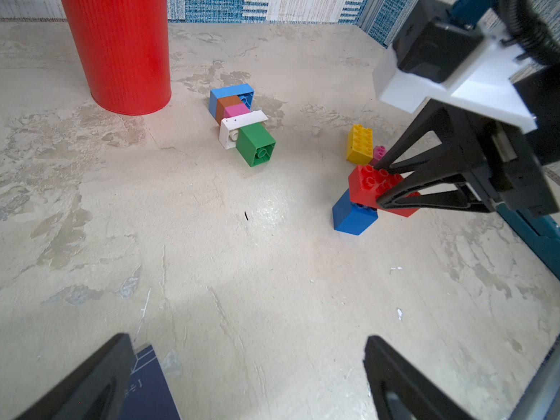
tool tip to the blue brick at <354, 217>, distance please
Report lengths in cm. -> 20.9cm
Tell me the along-axis distance from the gripper's tips to the yellow brick at <359, 147>. Report lengths in cm. -> 29.8cm
What move in the gripper's own frame would carry the fingertips to the green brick at <256, 143>, in cm? -> 0.3cm right, then 2.2cm up, then 24.0cm forward
sideways offset the yellow brick at <359, 147> vs gripper
Report lengths in cm. -> 15.8cm right
